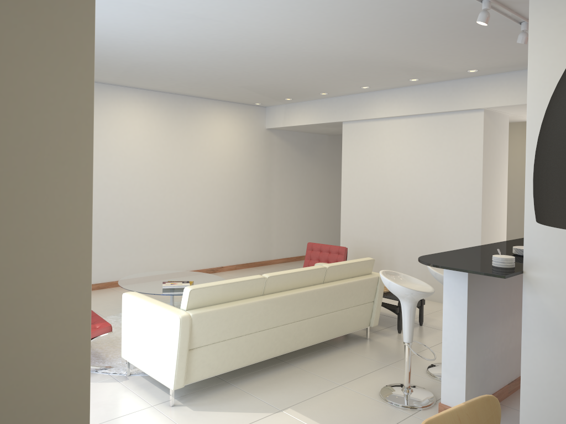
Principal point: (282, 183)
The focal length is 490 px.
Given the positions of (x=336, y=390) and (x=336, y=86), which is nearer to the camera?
(x=336, y=390)

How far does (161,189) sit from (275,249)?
114 inches

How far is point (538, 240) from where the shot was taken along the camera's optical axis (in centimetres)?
306

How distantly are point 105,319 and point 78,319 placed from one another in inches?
189

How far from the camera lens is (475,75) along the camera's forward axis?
21.6 feet

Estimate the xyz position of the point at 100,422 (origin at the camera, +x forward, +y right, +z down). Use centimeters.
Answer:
(350, -130, 172)

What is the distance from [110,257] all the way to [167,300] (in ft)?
4.52

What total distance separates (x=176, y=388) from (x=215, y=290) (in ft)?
2.53

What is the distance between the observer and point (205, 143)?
8844 mm

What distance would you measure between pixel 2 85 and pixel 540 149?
4.66ft

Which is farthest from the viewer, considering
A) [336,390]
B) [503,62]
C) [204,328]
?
[503,62]

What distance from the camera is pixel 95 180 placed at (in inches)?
295

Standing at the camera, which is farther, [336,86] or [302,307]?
[336,86]

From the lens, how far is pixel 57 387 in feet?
5.12

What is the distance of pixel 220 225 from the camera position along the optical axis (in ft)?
29.9

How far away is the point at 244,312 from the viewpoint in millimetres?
4047

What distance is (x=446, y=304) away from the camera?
144 inches

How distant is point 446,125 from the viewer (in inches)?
277

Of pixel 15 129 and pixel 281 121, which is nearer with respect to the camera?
pixel 15 129

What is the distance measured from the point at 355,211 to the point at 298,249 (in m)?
2.61

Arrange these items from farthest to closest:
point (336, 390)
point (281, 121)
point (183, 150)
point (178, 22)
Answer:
1. point (281, 121)
2. point (183, 150)
3. point (178, 22)
4. point (336, 390)

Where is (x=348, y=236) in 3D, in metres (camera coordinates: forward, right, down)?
(8.35, 1.12, 0.91)

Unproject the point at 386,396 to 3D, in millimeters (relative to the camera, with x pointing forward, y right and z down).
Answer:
(3933, 829, 1718)
